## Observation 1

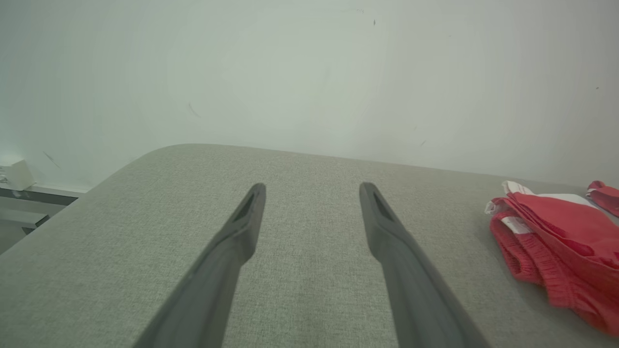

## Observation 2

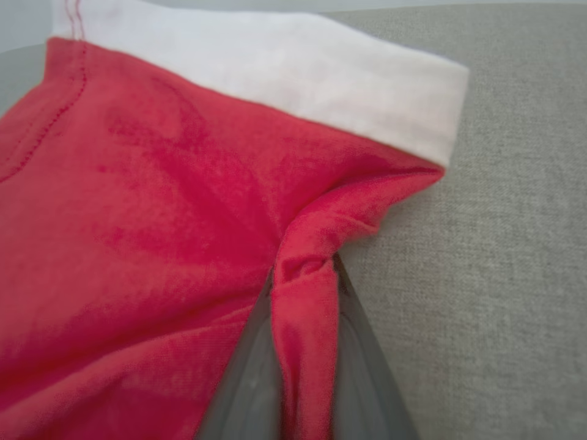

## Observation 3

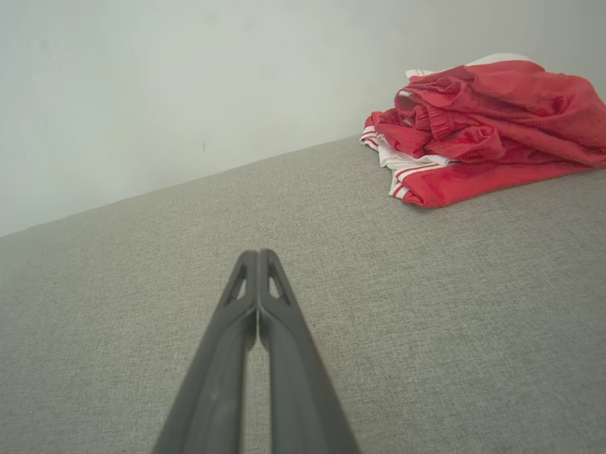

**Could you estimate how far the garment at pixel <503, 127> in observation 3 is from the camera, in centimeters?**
The camera sees the garment at pixel <503, 127> in observation 3 at a depth of 26.1 cm.

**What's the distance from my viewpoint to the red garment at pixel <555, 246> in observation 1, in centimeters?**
The z-distance from the camera to the red garment at pixel <555, 246> in observation 1 is 19.4 cm.

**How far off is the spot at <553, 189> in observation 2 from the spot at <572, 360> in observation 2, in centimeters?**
Measured in 3D, the distance from the spot at <572, 360> in observation 2 to the spot at <553, 189> in observation 2 is 5.9 cm.

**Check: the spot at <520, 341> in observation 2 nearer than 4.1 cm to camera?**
No.

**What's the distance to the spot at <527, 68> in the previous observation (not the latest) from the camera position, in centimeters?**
From where the picture was taken, the spot at <527, 68> in the previous observation (not the latest) is about 14.3 cm away.

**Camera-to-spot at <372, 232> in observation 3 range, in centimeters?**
The distance between the lens and the spot at <372, 232> in observation 3 is 25.6 cm.

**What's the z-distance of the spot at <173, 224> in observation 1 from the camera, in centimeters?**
The photo places the spot at <173, 224> in observation 1 at a depth of 25.5 cm.

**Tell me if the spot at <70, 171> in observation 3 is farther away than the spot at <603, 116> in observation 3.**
Yes.

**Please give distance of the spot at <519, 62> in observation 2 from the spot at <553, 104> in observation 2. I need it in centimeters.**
A string stretched from the spot at <519, 62> in observation 2 to the spot at <553, 104> in observation 2 would measure 3.8 cm.

